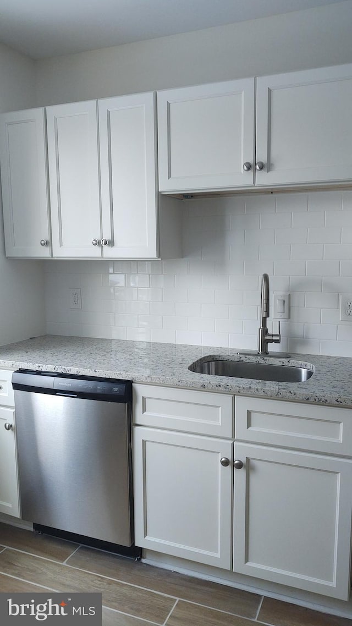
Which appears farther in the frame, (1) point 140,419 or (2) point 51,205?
(2) point 51,205

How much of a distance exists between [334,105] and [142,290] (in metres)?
1.37

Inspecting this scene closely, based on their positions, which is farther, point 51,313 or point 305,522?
point 51,313

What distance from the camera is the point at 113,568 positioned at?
2246mm

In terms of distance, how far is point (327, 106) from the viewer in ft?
6.54

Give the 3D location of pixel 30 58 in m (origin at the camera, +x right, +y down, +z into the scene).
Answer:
(-0.87, -1.52, 2.90)

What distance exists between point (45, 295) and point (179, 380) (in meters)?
1.43

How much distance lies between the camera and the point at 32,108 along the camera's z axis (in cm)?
274

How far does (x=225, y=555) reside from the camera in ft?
6.73

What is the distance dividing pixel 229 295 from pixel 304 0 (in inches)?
55.6

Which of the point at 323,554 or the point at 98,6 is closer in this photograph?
the point at 323,554

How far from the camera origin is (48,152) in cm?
257

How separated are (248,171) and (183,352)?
0.95 metres

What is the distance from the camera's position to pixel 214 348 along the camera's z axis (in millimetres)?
2609

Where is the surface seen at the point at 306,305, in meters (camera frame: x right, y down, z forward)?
(0.65, -0.04, 2.43)

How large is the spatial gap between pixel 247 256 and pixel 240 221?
19cm

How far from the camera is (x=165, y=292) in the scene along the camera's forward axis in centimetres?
274

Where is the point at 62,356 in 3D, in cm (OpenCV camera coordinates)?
(-58, 22, 246)

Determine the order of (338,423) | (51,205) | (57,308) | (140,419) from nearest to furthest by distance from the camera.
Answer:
(338,423)
(140,419)
(51,205)
(57,308)

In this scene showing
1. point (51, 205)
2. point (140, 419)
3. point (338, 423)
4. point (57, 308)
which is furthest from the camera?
point (57, 308)

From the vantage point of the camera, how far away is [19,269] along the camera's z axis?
2.89m

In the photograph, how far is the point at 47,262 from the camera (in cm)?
307

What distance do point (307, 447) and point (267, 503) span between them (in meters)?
0.30
